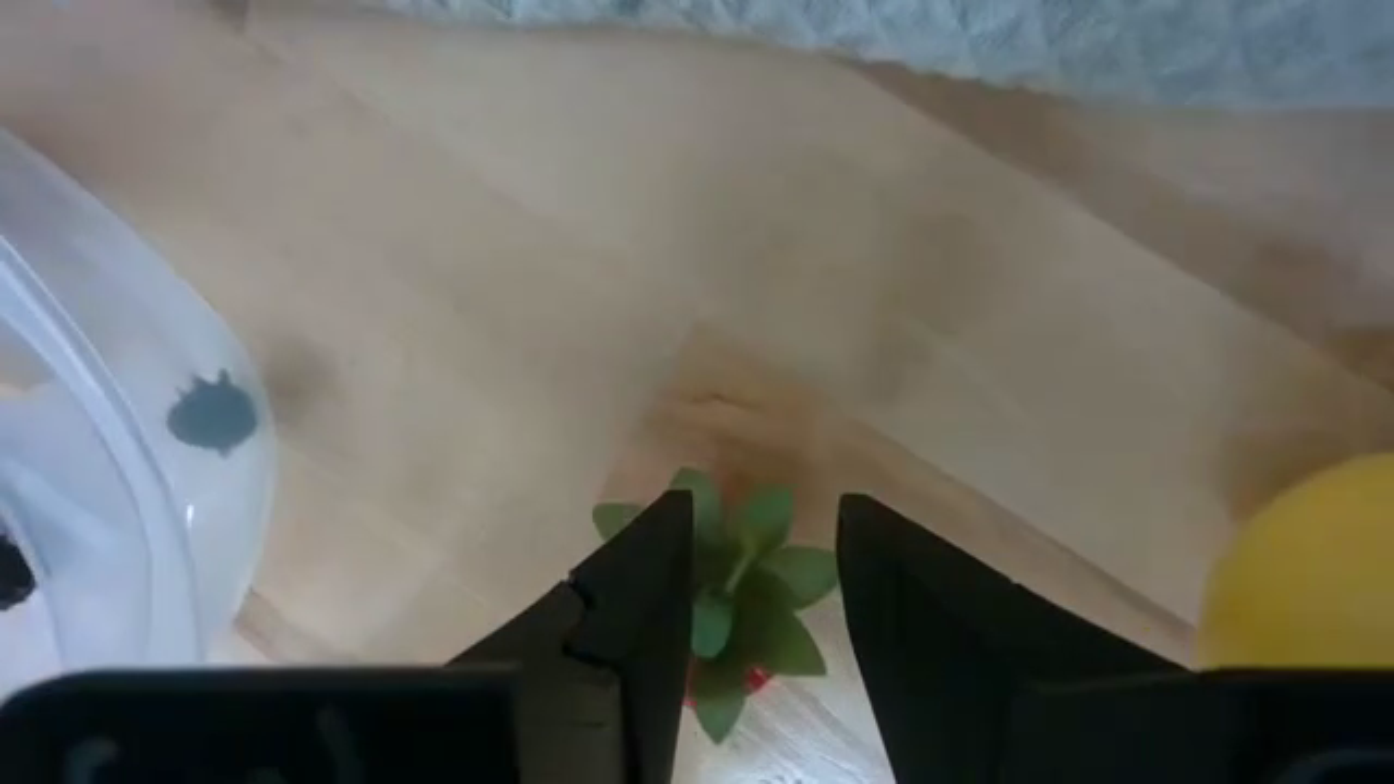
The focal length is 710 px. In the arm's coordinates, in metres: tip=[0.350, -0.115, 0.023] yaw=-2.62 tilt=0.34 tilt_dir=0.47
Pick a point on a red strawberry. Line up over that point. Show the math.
Red strawberry: at (732, 599)
Where the gripper would land: (792, 478)
Error right in the image ≈ -0.005 m
Error up in the image ≈ -0.013 m
Image right, in the arm's axes = (cos(yaw), sin(yaw)) = (cos(-2.62), sin(-2.62)) = (-0.867, -0.498)
Image up, in the arm's axes = (-sin(yaw), cos(yaw)) = (0.498, -0.867)
Move = error right * image right + error up * image up = -0.005 * (-0.867, -0.498) + (-0.013) * (0.498, -0.867) = (-0.002, 0.014) m
Target = tip + move = (0.350, -0.115) + (-0.002, 0.014) = (0.348, -0.101) m
Distance to move = sqrt((-0.002)^2 + 0.014^2) = 0.014 m
Lined up before the move (within 0.02 m)? 0.014 < 0.02, so yes
